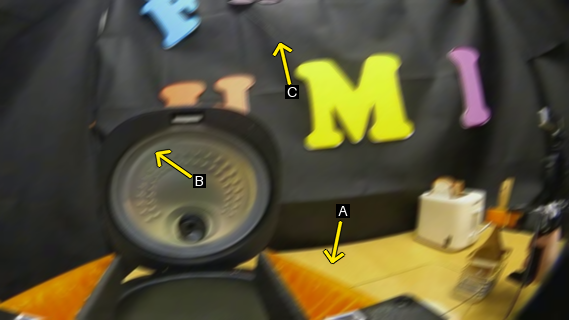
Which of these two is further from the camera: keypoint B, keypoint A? Keypoint A.
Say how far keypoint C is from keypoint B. 678 mm.
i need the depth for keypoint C 800 mm.
